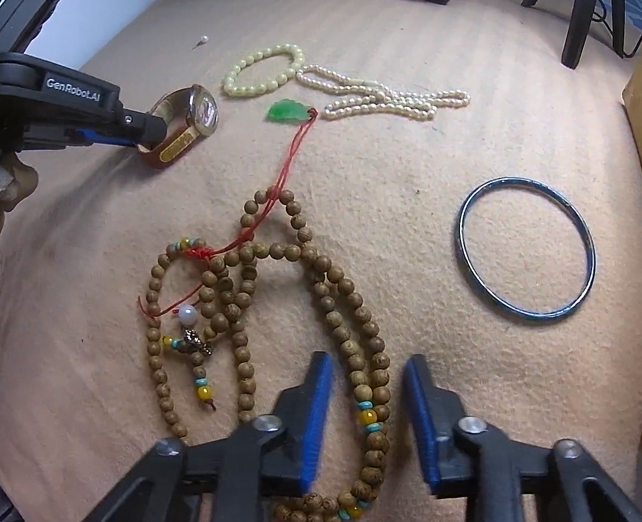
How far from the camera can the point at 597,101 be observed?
6.14 inches

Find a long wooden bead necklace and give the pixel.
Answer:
(329, 288)

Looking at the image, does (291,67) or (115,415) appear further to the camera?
(291,67)

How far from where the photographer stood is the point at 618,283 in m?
0.108

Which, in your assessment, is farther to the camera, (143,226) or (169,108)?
(169,108)

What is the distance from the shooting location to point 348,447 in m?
0.108

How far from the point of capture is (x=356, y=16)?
0.756ft

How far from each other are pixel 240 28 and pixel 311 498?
0.356 m

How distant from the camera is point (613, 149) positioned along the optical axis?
0.448ft

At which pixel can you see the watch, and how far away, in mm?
(199, 114), 180 mm

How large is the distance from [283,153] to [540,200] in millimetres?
133

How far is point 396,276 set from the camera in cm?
13.1

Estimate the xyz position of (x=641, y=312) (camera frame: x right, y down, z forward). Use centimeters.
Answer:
(15.0, 2.3, 9.9)

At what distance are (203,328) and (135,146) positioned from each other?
141mm

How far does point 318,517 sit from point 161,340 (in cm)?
10.2

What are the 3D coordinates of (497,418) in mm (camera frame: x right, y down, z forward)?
(65, 59, 101)

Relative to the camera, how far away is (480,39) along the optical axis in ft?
0.644

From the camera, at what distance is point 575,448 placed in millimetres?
54

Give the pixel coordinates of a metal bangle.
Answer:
(524,246)
